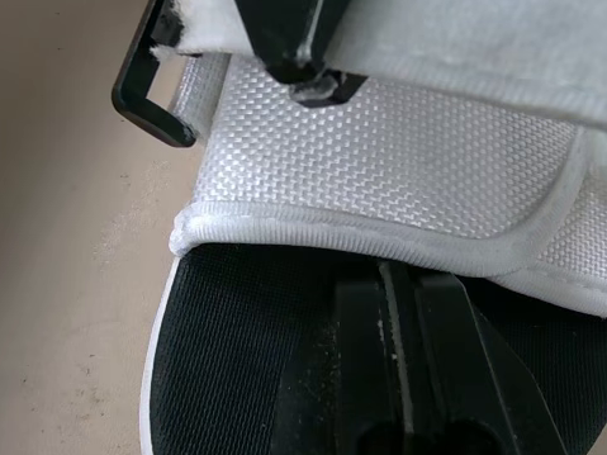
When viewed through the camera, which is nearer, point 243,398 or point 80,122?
point 243,398

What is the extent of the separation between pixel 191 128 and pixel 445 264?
0.046 m

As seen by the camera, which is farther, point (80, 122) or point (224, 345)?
point (80, 122)

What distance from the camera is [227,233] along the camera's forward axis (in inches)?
3.27

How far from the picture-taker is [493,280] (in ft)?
0.300

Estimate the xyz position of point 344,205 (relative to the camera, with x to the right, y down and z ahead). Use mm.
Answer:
(7, -4, 80)

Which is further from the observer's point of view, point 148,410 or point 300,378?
point 148,410

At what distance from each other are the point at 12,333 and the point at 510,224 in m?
0.099

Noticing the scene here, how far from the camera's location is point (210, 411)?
0.087 metres

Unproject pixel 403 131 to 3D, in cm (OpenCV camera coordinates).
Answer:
(1.7, -1.7, 8.5)

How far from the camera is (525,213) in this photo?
0.090 meters

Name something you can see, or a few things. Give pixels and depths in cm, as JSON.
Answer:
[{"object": "black footbed", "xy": [236, 347], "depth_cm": 8.9}]

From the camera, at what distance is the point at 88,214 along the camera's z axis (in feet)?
0.375

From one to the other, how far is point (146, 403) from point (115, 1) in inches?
4.25

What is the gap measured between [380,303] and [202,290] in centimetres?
3.5

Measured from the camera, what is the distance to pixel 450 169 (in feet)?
0.280

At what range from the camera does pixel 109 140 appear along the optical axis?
12.2 centimetres

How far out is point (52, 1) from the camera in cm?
13.7
